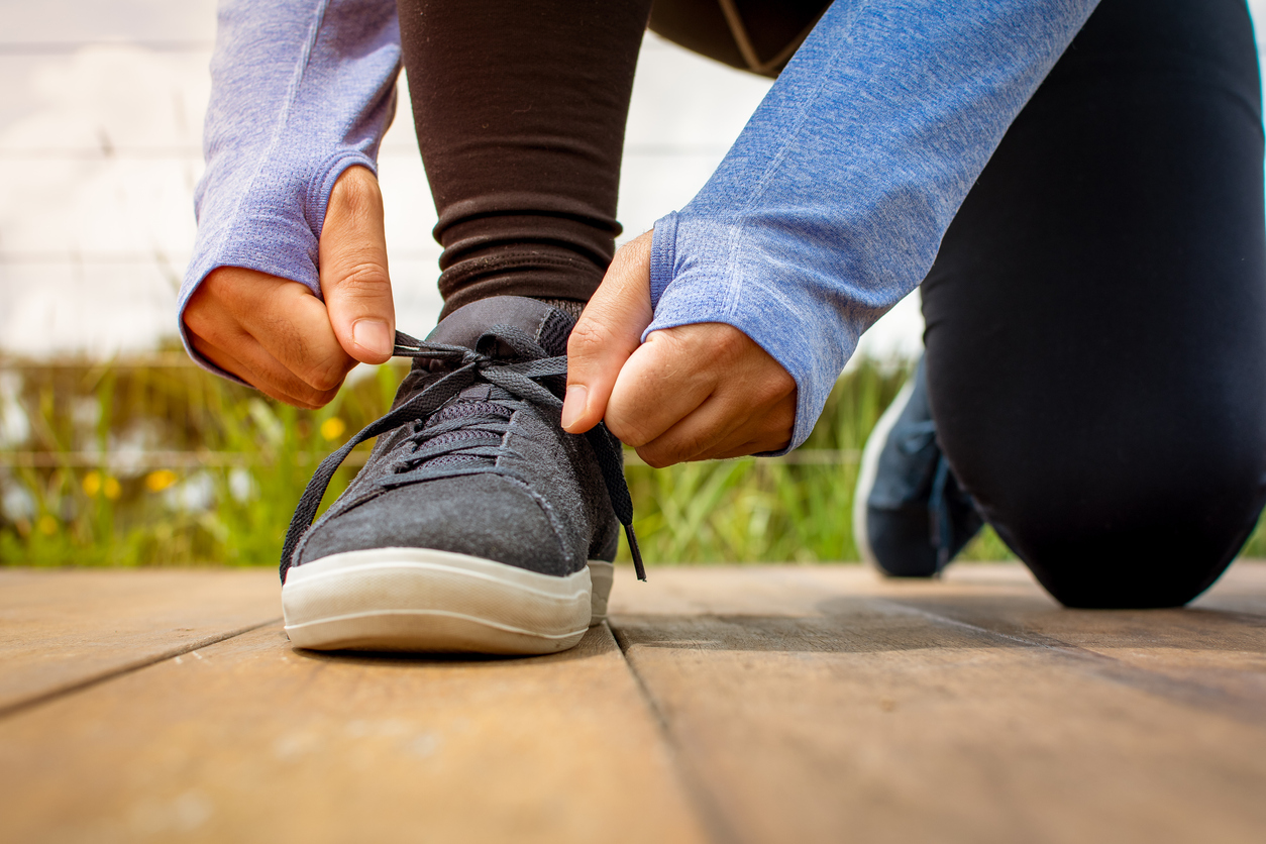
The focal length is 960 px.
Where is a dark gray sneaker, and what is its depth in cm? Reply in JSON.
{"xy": [466, 504], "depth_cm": 31.8}
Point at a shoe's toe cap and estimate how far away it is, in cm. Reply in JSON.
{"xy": [449, 523], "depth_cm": 30.5}
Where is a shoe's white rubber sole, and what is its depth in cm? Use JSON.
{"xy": [438, 604], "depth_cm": 29.3}
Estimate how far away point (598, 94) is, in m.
0.453
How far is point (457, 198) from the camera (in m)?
0.452
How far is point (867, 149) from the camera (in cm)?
35.3
